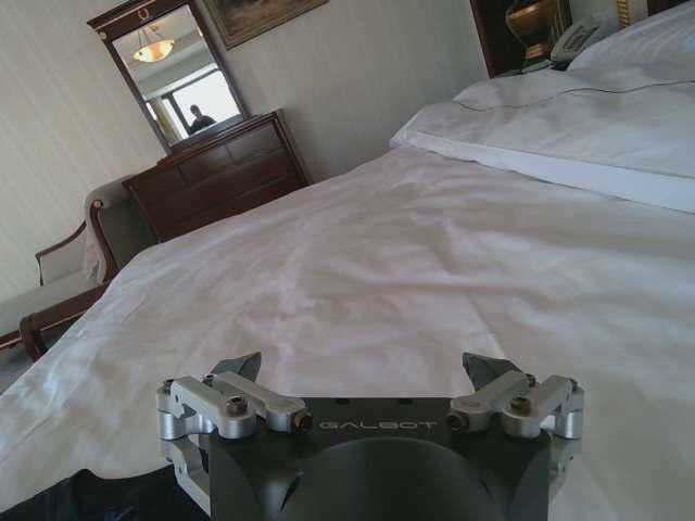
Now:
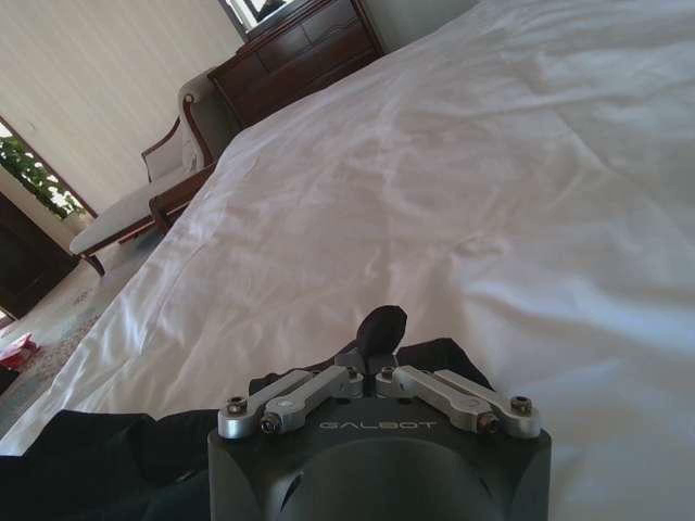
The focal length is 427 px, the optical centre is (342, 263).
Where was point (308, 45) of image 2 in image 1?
[232, 164]
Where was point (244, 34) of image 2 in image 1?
[168, 147]
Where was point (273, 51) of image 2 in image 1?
[195, 166]
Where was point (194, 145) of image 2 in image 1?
[98, 252]
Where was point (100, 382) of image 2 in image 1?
out of view
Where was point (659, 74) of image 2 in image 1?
[571, 278]
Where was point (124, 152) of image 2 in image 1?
[15, 250]
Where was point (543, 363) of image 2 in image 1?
out of view
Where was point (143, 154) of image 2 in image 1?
[38, 255]
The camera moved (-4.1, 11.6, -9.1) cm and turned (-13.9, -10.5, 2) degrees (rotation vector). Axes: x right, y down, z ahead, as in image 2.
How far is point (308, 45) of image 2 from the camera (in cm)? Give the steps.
In image 1: (232, 164)
Lens distortion: small
With the camera's turn undone = (232, 164) rotated by (13.9, 10.5, -2) degrees = (301, 54)
Parallax in y = 54 - 45 = 9 px, too small to triangulate
Estimated depth ≈ 282.8 cm
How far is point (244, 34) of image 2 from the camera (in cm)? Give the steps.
In image 1: (168, 147)
Lens distortion: small
With the camera's turn undone = (168, 147) rotated by (13.9, 10.5, -2) degrees = (236, 42)
Parallax in x = 236 - 244 = -8 px, too small to triangulate
Estimated depth ≈ 319.3 cm
